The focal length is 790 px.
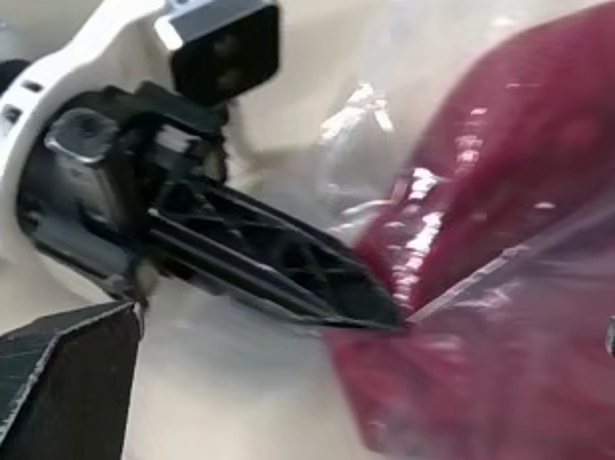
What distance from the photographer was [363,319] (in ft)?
0.638

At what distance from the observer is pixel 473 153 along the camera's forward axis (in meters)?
0.213

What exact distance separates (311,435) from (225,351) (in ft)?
0.138

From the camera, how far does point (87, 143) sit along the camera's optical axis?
19.2 cm

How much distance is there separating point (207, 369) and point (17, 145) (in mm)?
88

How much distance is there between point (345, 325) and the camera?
198 millimetres

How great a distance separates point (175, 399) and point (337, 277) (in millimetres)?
75

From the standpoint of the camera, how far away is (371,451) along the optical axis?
0.699 ft

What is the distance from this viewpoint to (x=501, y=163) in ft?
0.694

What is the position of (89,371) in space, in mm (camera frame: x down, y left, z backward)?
(15, 22, -81)

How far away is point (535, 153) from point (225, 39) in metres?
0.096

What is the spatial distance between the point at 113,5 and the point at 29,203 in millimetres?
67

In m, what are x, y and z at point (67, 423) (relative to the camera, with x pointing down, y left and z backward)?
(0.018, 0.023, -0.074)

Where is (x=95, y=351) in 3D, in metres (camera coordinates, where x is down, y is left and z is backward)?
(0.013, 0.023, -0.084)

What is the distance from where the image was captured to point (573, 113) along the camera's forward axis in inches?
8.35

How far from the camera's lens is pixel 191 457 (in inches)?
8.88

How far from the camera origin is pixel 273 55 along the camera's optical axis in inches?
9.99
